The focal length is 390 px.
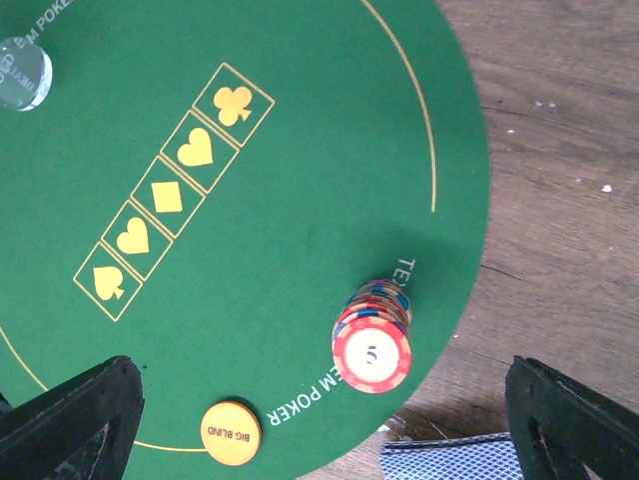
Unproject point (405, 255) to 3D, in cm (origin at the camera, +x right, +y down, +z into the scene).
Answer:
(6.2, 1.1, 27.5)

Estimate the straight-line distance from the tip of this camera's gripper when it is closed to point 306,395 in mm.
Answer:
214

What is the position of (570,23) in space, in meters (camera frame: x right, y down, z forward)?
(0.166, -0.142, 0.253)

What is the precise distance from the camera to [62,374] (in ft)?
1.114

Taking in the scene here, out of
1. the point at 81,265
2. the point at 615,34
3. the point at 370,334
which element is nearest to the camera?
the point at 370,334

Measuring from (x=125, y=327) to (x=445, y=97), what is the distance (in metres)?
0.309

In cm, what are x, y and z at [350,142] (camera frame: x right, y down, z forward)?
(2.4, -7.1, 28.2)

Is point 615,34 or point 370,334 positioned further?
point 615,34

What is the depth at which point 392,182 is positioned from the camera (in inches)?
10.87

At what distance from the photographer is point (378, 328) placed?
0.649 ft

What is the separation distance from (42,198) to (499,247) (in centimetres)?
37.8

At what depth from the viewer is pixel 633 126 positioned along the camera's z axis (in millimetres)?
245

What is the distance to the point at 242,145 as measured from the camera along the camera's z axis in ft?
0.985

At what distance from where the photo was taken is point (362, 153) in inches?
11.04

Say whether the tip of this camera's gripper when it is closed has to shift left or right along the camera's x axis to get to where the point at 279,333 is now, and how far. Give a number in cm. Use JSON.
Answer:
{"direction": "left", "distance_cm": 3.1}

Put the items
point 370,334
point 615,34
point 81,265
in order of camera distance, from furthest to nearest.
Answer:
point 81,265
point 615,34
point 370,334

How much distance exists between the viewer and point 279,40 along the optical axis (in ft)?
0.961

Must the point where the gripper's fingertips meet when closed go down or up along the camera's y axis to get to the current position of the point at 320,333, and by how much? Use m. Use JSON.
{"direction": "down", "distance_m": 0.035}

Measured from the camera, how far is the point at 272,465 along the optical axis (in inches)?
11.77

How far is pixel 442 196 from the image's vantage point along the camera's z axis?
269mm

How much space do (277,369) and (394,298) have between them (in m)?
0.122

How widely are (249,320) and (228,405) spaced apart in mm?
67

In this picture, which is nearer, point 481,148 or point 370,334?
point 370,334

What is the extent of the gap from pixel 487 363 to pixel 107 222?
317 mm

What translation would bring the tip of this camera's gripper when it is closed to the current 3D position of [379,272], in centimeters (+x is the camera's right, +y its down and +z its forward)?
(4.3, -1.1, 18.4)

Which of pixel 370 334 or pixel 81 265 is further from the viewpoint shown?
pixel 81 265
